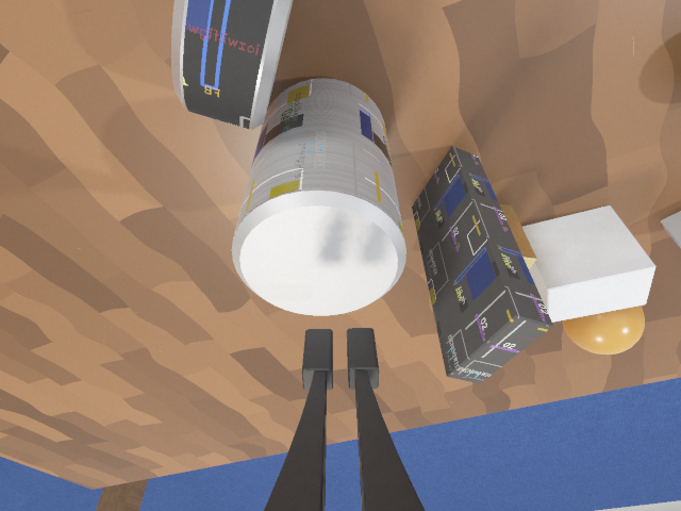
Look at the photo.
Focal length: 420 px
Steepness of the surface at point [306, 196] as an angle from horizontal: 47°
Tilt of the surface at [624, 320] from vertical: 40°
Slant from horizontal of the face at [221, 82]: 15°
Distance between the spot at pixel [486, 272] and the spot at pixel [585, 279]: 10.9 centimetres
